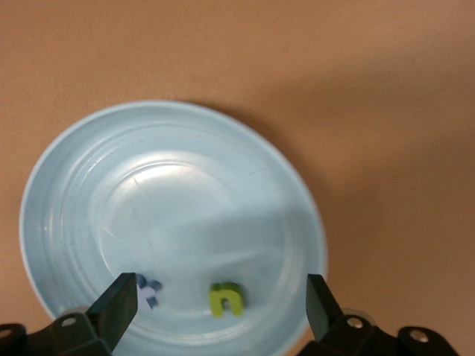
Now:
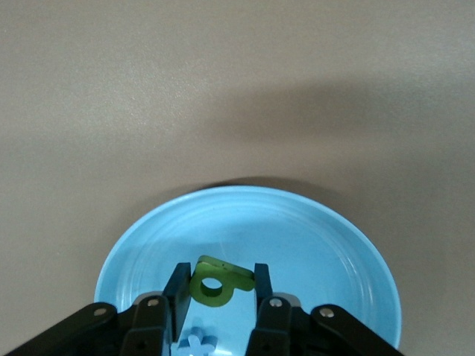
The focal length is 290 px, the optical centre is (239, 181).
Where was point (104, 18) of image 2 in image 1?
out of view
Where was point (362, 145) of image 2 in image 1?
[246, 48]
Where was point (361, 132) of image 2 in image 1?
[241, 34]
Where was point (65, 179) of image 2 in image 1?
out of view
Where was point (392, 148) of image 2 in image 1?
[278, 44]
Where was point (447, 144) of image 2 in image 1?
[335, 26]
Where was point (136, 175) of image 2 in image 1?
[45, 128]
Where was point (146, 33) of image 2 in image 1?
out of view
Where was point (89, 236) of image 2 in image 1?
[20, 199]
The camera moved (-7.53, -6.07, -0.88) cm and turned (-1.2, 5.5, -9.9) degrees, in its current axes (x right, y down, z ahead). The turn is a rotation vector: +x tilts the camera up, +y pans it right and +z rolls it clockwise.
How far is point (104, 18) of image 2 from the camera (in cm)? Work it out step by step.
In image 1: out of view, so can't triangulate
Depth by eye ~ 17.0 cm
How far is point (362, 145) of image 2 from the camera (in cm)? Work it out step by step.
In image 1: (246, 48)
Lens distortion: small
With the camera's turn undone = (246, 48) rotated by (1.2, -5.5, 9.9) degrees = (242, 42)
Shift in x = 242 - 362 = -120 px
Pixels from centre = 242 - 239 = 3 px
Depth = (focal length * move right - pixels from centre * move ahead) / shift = (290 * (-7.53) - 3 * (-0.88)) / (-120) = (-2183.7 - (-2.64)) / (-120) = -2181.06 / (-120) = 18.2 cm
